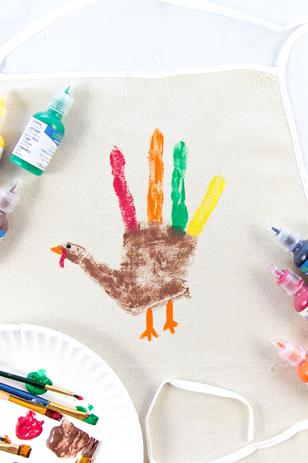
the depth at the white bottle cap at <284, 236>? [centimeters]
around 30.7cm
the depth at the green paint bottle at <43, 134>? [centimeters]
around 30.1cm
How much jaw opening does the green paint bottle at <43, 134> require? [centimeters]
around 3.6cm
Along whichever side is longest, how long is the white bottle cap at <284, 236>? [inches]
around 1.5in
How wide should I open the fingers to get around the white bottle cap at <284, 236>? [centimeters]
around 2.1cm
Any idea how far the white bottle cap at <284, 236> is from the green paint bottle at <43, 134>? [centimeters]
around 25.8cm
